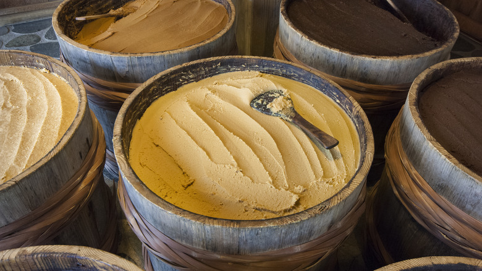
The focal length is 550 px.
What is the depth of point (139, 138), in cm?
108.6
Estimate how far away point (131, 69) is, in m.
1.25
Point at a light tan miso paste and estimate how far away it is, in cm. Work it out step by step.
Position in the image: (240, 149)
Endpoints: (131, 143), (359, 154)
Size in the image = √((359 − 131)² + (154 − 143)²) = 228 px
Real size ≈ 44.4 cm
Distance from the camera = focal length × real size ÷ size in the image = 550 × 44.4 ÷ 228 = 107.1 cm
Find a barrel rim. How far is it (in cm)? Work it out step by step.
Position in the image: (246, 223)
Endpoints: (115, 154), (371, 163)
Size in the image = √((371 − 115)² + (163 − 154)²) = 256 px
Real size ≈ 44.3 cm
Distance from the camera = focal length × real size ÷ size in the image = 550 × 44.3 ÷ 256 = 95.2 cm
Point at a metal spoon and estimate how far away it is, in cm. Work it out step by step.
Position in the image: (290, 116)
Endpoints: (257, 95), (335, 145)
Size in the image = √((335 − 257)² + (145 − 95)²) = 93 px
Real size ≈ 19.4 cm
Distance from the camera = focal length × real size ÷ size in the image = 550 × 19.4 ÷ 93 = 114.7 cm
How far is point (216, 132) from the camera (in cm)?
110.0
